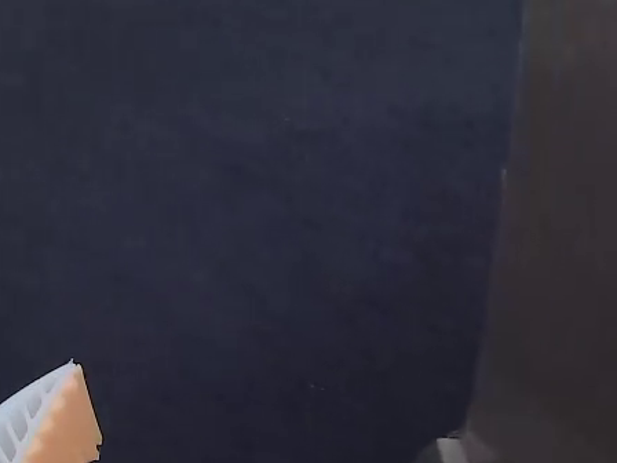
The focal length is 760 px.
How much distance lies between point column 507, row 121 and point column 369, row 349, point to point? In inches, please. 5.0 inches or so.
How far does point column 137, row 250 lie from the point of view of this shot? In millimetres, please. Maybe 296 millimetres.
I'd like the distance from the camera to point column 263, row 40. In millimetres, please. Close to 354 millimetres.
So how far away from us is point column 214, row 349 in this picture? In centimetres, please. Close to 27.7 centimetres.
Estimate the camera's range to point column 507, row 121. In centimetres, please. Approximately 33.5 centimetres.
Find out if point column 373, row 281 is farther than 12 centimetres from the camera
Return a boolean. true
